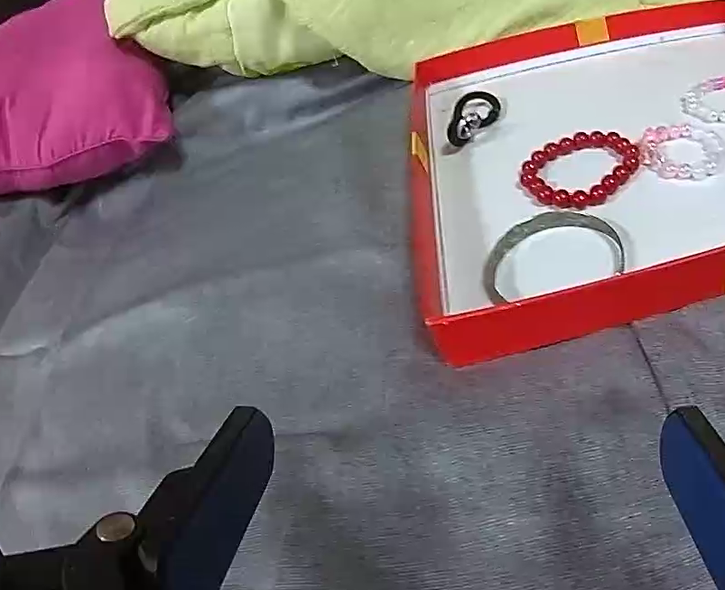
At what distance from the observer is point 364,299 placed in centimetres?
27.1

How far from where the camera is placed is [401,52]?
41.8cm

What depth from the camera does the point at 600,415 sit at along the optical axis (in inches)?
7.10

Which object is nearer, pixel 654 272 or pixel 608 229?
pixel 654 272

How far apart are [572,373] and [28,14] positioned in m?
0.737

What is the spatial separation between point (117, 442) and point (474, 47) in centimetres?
35.4

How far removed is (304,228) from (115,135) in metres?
0.252

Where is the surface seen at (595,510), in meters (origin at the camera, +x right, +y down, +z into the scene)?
(0.072, 0.070, 0.157)

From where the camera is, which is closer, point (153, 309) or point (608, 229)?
point (608, 229)

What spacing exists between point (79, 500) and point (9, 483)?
0.263ft

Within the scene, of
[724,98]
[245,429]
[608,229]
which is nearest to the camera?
[245,429]

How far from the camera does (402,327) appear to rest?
248 mm

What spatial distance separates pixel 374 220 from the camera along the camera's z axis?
1.032 feet

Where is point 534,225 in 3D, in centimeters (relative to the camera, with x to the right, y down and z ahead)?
(8.1, -3.3, 25.3)

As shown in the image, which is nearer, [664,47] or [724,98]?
[724,98]

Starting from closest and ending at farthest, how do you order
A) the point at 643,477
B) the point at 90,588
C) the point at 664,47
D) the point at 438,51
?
the point at 90,588
the point at 643,477
the point at 664,47
the point at 438,51

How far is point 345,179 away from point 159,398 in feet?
0.601

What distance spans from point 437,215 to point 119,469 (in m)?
0.212

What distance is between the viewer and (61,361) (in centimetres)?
34.4

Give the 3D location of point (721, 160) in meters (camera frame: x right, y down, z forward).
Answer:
(0.182, -0.069, 0.235)

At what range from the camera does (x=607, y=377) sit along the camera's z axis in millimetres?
190

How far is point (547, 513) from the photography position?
16.3 centimetres

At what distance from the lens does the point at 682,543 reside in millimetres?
137
